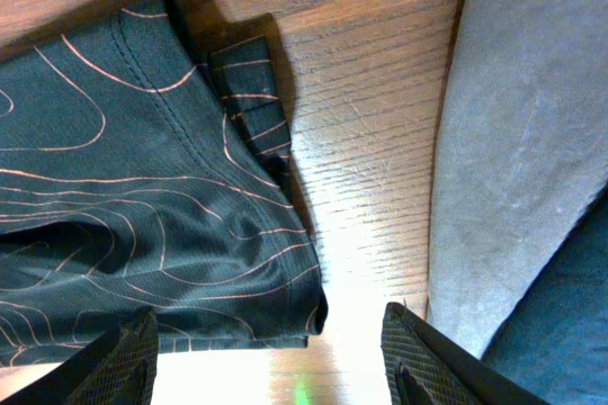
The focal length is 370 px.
Q: What vertical offset, in the gripper frame, lies between the plain grey cloth at (518, 169) and the gripper's approach axis (meters)?
A: up: 0.026
Q: 0.11 m forward along the gripper axis — would that still leave it short of the plain grey cloth at (518, 169)?
A: nope
Q: Tell me the gap between the fingertips and the dark blue cloth at (586, 327). Measure in meters. Just the number.
A: 0.145
